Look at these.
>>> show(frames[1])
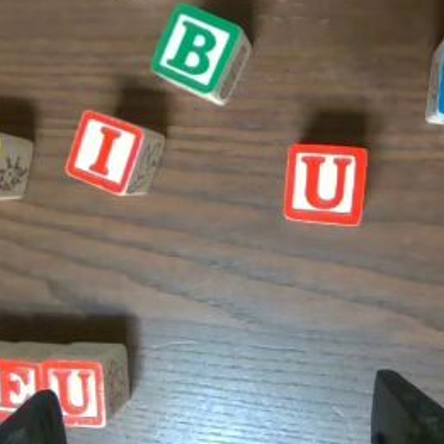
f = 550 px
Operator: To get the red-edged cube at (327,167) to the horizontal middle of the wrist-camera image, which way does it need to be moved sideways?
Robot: left
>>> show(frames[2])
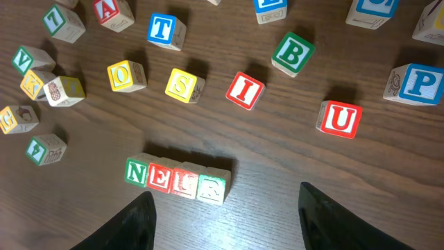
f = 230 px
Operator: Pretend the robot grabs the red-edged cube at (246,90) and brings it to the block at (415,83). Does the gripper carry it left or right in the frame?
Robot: right
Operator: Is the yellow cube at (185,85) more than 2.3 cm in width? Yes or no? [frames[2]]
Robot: yes
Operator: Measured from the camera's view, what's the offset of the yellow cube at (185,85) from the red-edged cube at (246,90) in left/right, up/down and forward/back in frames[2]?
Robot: 6.2 cm to the left, 0.8 cm up, 1.6 cm forward
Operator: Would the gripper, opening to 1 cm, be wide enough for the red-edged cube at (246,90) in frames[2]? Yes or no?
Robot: no
